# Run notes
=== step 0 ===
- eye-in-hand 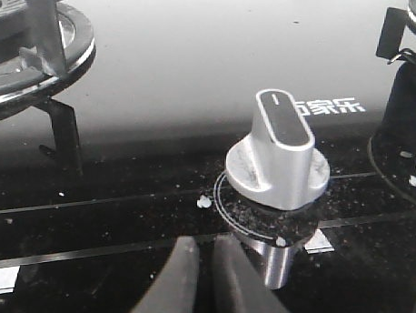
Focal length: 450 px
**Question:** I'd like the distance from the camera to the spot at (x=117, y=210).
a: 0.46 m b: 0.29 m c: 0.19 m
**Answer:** c

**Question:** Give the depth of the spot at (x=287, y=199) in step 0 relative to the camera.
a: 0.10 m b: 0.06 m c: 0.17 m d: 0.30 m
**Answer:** c

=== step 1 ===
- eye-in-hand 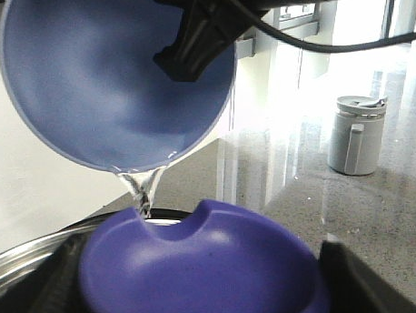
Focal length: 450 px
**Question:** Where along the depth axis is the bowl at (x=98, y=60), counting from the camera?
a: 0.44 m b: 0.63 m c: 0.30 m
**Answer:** c

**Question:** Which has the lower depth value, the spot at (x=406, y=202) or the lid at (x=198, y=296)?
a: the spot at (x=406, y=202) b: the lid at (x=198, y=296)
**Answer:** b

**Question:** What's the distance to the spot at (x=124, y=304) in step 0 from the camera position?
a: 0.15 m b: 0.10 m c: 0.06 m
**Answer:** a

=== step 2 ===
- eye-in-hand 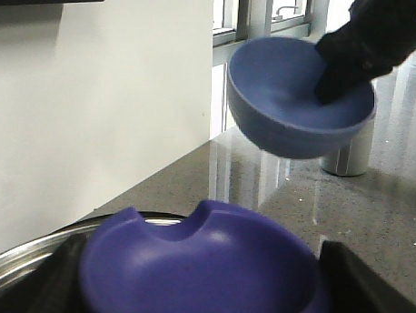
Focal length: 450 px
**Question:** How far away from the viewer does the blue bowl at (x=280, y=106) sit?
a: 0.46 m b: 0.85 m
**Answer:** a

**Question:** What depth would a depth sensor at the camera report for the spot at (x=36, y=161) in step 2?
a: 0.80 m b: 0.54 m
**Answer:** b

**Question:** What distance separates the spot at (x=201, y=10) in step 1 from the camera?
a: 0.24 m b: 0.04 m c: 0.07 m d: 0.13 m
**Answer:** a

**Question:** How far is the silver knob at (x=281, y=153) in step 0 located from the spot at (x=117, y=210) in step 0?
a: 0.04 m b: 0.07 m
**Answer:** b

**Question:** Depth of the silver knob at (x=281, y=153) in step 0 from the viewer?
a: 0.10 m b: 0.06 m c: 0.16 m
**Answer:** c

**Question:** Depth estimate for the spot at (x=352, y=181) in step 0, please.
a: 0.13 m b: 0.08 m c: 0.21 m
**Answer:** c

